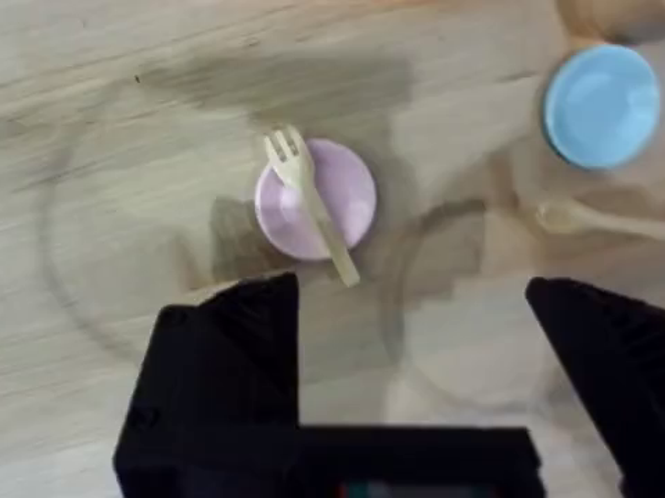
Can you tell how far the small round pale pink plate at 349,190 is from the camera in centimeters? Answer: 33.5 centimeters
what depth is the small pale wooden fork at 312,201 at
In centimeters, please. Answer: 32.6 centimeters
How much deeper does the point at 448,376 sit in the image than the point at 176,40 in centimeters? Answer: 7.5 centimeters
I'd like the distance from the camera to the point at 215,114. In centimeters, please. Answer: 31.8 centimeters
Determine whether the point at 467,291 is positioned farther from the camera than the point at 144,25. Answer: yep
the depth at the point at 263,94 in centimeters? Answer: 32.1 centimeters
